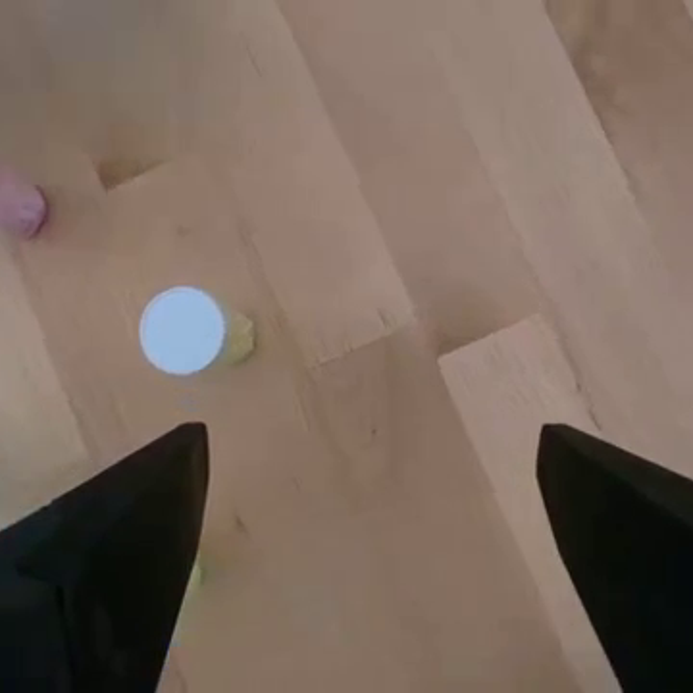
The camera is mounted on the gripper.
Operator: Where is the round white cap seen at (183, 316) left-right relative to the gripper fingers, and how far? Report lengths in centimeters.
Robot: 5.1 centimetres left.
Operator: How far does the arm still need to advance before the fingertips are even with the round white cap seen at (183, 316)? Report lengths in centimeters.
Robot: 8.1 centimetres.
